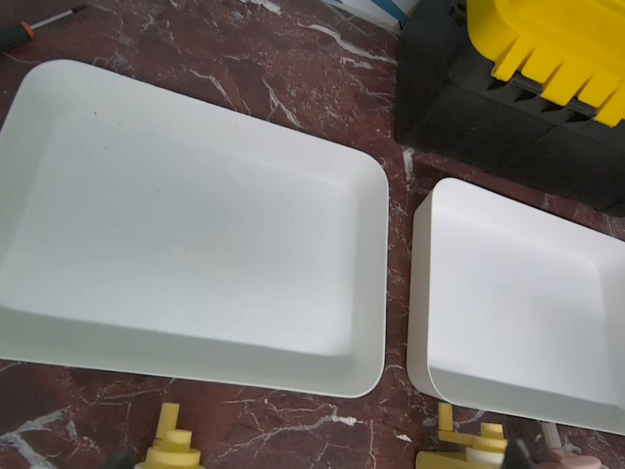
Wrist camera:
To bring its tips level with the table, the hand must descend 19 centimeters.
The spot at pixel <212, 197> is 0 centimeters above the table.
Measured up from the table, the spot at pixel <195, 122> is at 2 centimeters.
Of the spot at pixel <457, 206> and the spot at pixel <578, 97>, the spot at pixel <578, 97> is higher.
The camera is 29 centimeters above the table.
